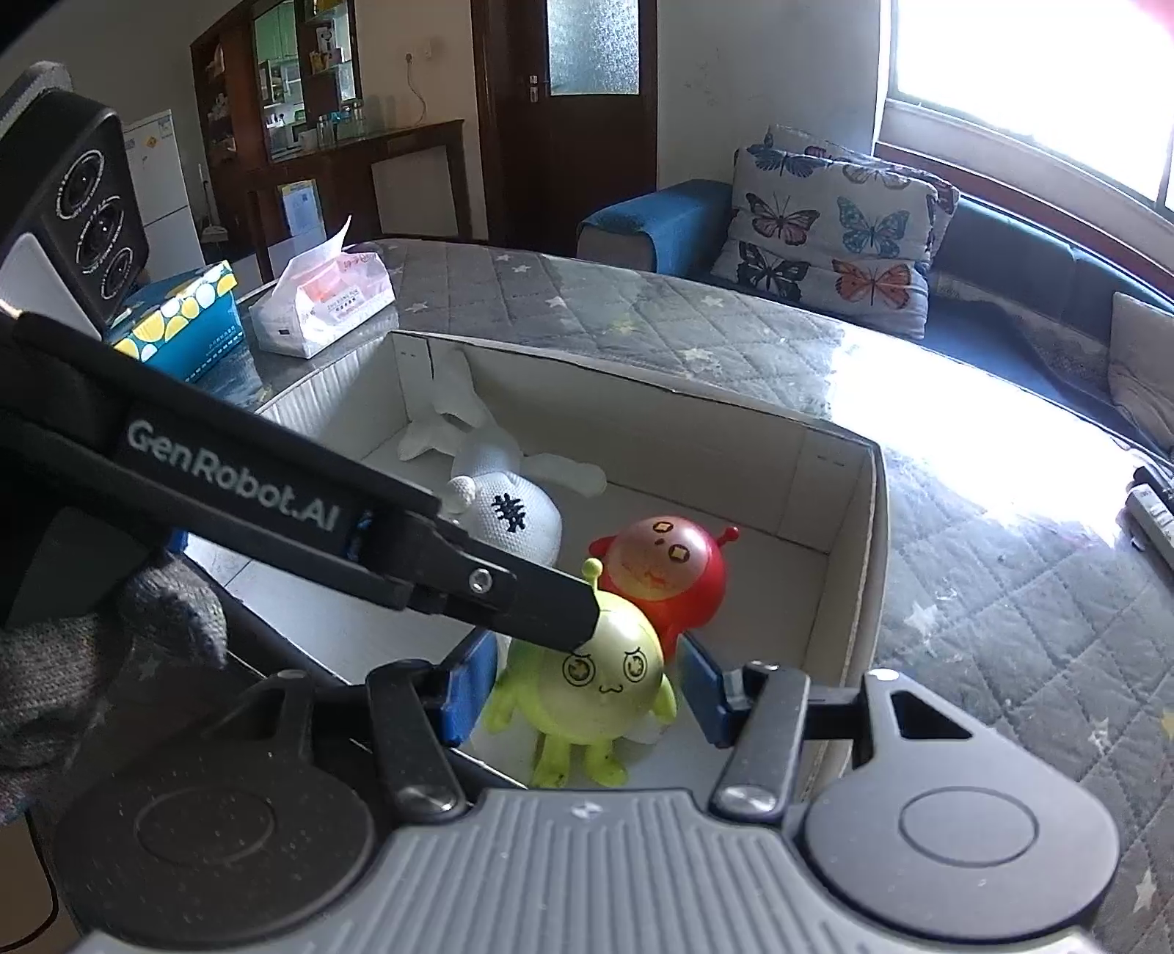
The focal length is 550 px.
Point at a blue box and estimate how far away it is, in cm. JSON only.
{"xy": [184, 316], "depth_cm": 38.2}
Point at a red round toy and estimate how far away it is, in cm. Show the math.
Position in the image: (668, 573)
Endpoints: (636, 522), (716, 611)
Apparent span = sqrt((716 - 636)^2 + (611 - 522)^2) = 120 px
Physical span ≈ 4.5 cm
Depth = focal length * physical span / apparent span = 550 * 4.5 / 120 = 20.6 cm
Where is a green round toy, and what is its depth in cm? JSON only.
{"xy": [595, 683], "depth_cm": 14.4}
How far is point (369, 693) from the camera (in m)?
0.080
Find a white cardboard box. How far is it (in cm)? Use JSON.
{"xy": [874, 514], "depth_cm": 18.0}
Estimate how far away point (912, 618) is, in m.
0.224
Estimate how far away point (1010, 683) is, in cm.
19.1
